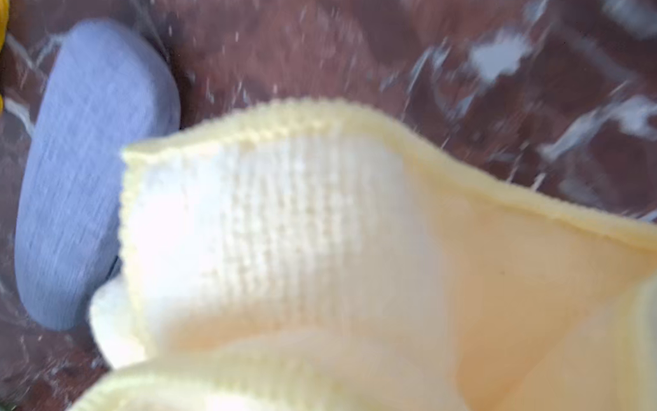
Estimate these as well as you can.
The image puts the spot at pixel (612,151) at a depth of 152 mm.
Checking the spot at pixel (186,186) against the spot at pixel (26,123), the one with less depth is the spot at pixel (186,186).
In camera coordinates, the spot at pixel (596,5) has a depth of 149 mm.
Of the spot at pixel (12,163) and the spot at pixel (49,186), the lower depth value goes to the spot at pixel (49,186).
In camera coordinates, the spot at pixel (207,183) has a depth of 67 mm.
